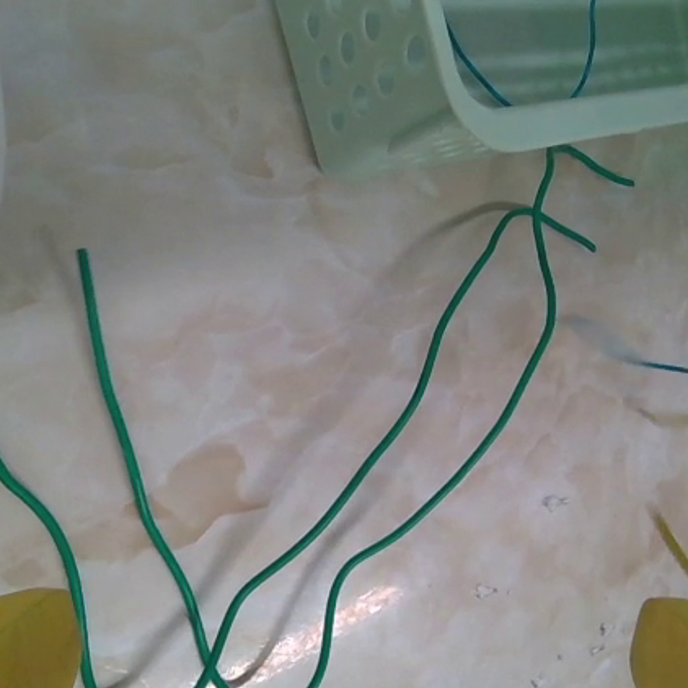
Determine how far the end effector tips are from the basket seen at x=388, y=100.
14.1 cm
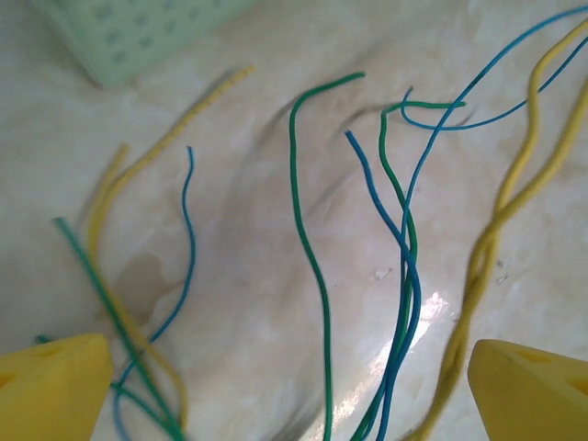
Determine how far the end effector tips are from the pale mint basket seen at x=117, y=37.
15.2 cm
